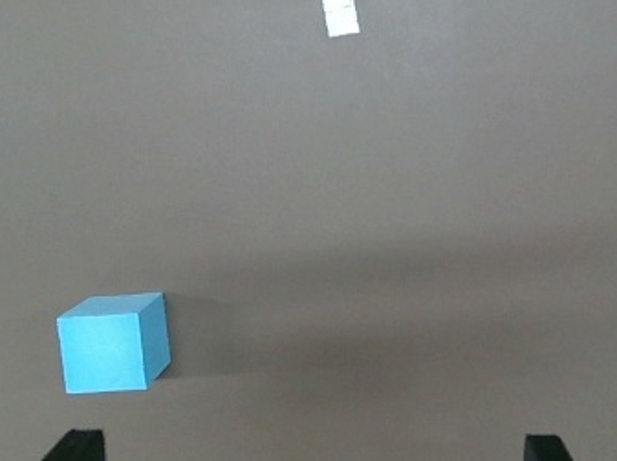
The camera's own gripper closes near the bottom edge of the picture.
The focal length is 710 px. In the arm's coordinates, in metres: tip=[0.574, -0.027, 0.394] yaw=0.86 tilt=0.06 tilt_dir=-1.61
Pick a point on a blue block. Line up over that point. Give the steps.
Blue block: at (114, 337)
Going straight down, the gripper lands at: (374, 195)
Error right in the image ≈ -0.190 m
Error up in the image ≈ -0.095 m
Image right, in the arm's axes = (cos(yaw), sin(yaw)) = (cos(0.86), sin(0.86)) = (0.652, 0.758)
Image up, in the arm's axes = (-sin(yaw), cos(yaw)) = (-0.758, 0.652)
Move = error right × image right + error up × image up = -0.190 × (0.652, 0.758) + (-0.095) × (-0.758, 0.652) = (-0.052, -0.206) m
Goal = tip + move = (0.574, -0.027) + (-0.052, -0.206) = (0.522, -0.233) m
Distance to move = √((-0.052)² + (-0.206)²) = 0.212 m
Lined up before the move (within 0.02 m)? 0.212 ≥ 0.02, so no
